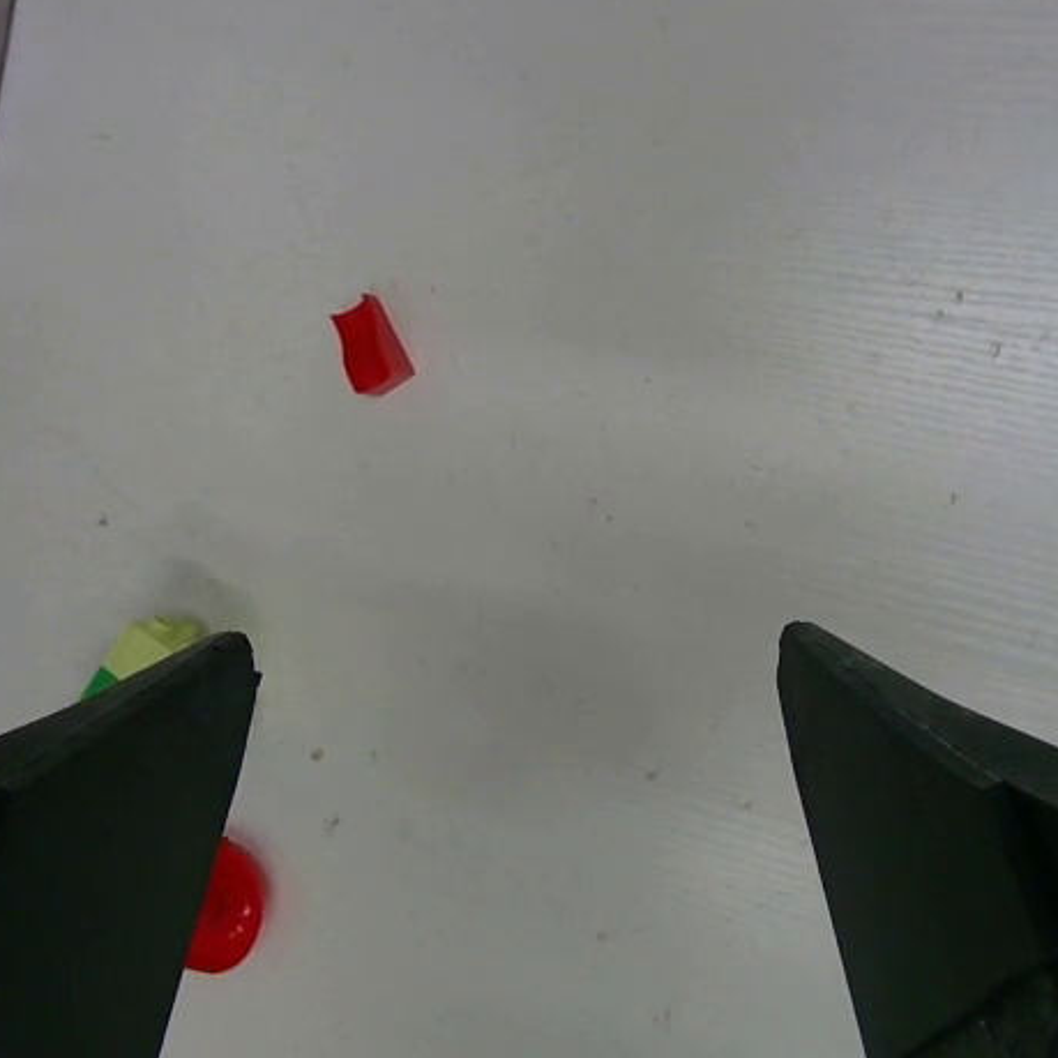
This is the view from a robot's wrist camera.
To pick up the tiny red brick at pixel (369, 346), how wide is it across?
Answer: Best guess: 0.8 inches.
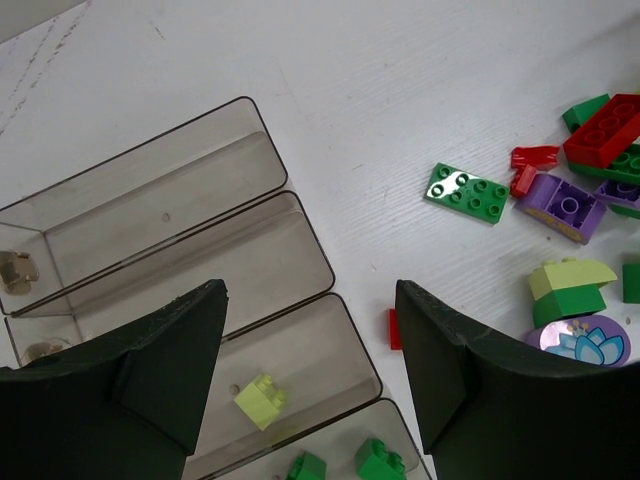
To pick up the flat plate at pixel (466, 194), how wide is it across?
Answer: Best guess: 1.3 inches.
